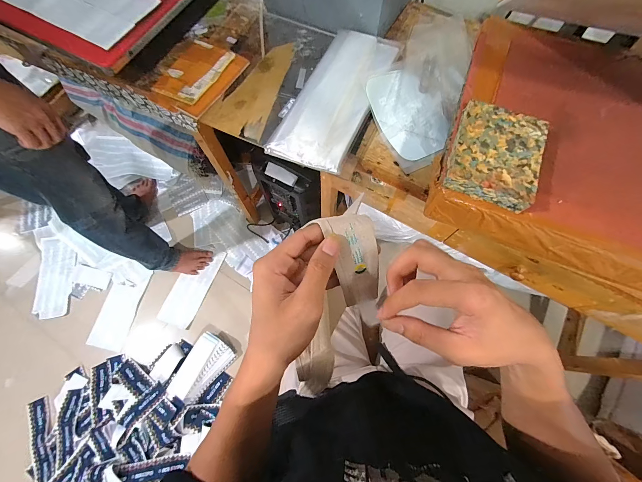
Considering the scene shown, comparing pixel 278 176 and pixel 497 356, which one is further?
pixel 278 176

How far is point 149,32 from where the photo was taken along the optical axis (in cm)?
55.4

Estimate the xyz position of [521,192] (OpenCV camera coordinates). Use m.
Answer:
(0.246, -0.060, 0.345)

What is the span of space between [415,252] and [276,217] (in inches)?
43.62

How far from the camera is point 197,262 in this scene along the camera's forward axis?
4.121ft

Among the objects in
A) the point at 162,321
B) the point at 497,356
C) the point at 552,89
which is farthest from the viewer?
the point at 162,321

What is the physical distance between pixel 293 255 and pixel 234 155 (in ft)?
4.090

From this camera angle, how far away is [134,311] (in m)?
1.223

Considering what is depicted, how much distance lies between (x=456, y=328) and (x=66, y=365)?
168.8cm

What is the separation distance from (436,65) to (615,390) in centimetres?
128.6

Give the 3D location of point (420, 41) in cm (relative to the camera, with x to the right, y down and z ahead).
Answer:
(22.9, -46.1, 65.2)

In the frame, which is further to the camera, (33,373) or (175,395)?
(33,373)

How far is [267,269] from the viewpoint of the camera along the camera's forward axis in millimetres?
230

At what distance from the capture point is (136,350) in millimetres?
1154

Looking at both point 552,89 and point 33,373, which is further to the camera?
point 33,373

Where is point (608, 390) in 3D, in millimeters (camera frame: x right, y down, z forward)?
(1056, 547, 1036)

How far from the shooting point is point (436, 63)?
2.091 feet

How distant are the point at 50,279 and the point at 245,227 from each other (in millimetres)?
912

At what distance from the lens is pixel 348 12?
2.075ft

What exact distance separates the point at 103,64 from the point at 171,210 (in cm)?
93.4

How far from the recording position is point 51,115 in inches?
23.05

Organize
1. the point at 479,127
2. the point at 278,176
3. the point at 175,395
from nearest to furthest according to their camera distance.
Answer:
the point at 479,127
the point at 278,176
the point at 175,395

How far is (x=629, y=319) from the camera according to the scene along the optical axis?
55.0 centimetres
